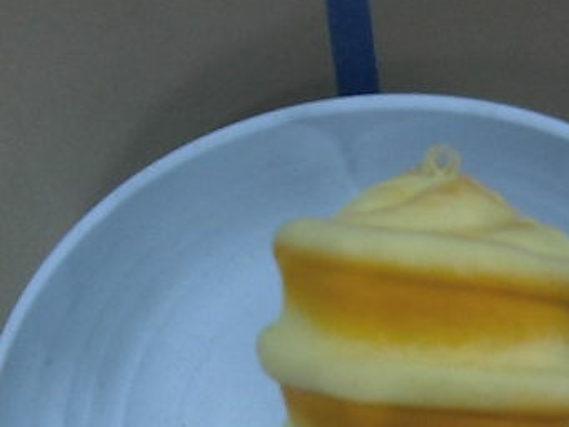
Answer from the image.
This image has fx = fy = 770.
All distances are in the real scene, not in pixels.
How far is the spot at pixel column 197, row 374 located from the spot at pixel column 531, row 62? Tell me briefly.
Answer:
Just about 11.4 cm.
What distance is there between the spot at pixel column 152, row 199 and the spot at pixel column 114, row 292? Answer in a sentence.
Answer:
They're about 3.1 cm apart.
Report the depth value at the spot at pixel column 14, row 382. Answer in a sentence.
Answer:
The spot at pixel column 14, row 382 sits about 18.4 cm away.
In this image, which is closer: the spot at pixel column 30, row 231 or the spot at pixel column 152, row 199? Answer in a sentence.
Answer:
It's the spot at pixel column 152, row 199.
